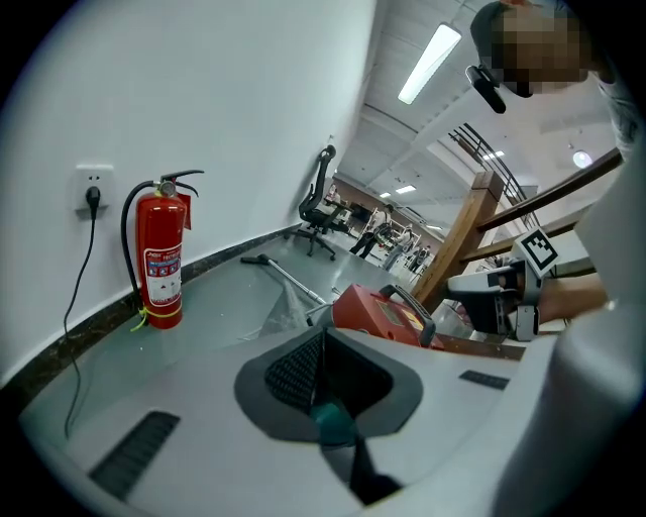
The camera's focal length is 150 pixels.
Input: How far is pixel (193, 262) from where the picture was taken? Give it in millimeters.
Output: That's 543 mm.
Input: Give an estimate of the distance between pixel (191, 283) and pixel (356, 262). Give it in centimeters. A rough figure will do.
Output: About 218 cm, straight-line.
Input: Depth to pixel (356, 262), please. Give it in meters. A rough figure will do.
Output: 2.41 m, roughly.
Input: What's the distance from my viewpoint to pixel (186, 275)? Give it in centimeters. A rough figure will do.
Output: Depth: 52 cm.
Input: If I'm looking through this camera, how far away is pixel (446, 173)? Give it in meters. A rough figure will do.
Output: Its depth is about 2.58 m.
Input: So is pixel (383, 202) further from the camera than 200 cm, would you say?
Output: Yes
